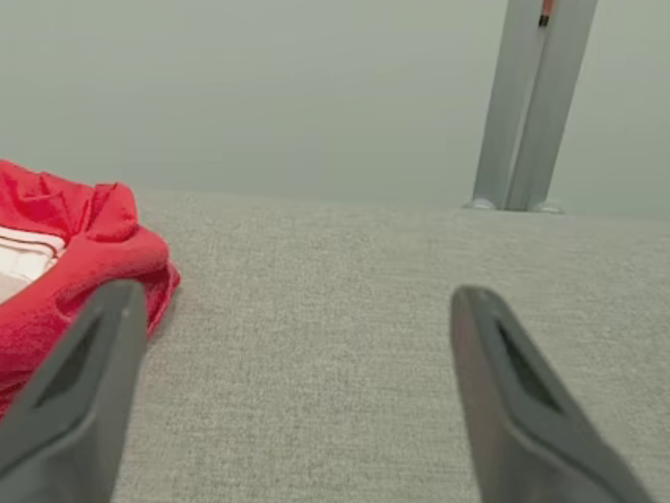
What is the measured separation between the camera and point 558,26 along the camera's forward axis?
0.72 metres

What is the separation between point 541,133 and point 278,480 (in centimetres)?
58.3

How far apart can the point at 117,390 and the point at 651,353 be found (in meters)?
0.30

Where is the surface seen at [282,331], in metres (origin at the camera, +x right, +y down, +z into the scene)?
(-0.023, 0.035, 0.333)

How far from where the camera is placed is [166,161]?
2.488 ft

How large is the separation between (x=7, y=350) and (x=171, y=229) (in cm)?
17.5

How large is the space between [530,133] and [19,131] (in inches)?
19.64

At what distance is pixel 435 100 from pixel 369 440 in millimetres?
516

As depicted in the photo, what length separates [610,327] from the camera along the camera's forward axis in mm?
357

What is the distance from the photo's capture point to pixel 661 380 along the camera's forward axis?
32.3cm

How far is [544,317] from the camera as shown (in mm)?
358

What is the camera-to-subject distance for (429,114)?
29.49 inches

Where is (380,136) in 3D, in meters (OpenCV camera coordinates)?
(0.043, -0.112, 0.758)

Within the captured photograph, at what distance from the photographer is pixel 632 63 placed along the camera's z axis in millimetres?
734

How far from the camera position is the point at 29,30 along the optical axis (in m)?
0.69

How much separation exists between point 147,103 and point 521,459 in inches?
27.43

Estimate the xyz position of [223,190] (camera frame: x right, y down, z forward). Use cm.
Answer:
(-11.4, -6.3, 77.5)

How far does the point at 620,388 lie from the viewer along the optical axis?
317 mm
